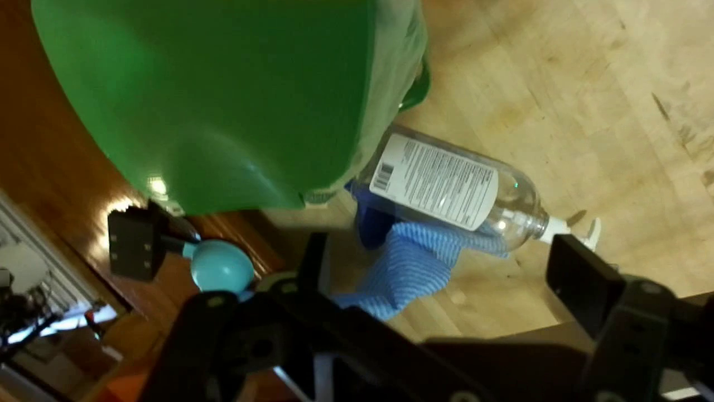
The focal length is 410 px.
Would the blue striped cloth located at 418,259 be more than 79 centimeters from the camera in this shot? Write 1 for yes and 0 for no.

0

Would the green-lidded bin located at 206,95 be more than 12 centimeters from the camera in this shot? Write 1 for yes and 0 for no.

1

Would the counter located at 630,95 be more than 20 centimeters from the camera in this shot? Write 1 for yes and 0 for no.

1

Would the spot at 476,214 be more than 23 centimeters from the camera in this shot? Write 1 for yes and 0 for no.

1

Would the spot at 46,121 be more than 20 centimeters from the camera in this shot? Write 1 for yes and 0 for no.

1

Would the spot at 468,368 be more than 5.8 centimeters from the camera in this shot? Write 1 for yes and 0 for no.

1

